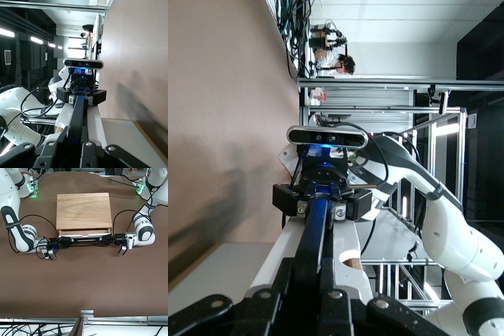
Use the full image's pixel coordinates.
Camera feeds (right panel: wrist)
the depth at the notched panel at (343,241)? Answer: 237 mm
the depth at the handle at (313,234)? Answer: 170 mm
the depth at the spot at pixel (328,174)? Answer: 334 mm
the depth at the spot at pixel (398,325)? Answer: 97 mm
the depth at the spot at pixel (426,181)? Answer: 562 mm
